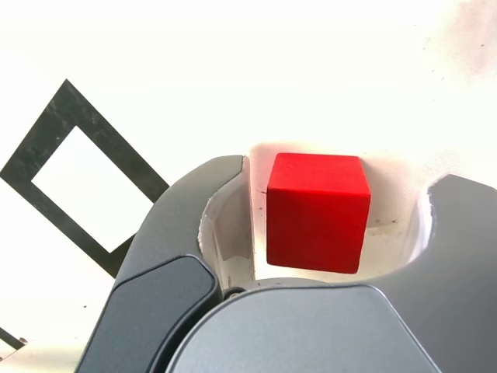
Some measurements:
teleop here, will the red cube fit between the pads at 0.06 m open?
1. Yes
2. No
1
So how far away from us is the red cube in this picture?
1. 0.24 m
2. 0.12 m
2
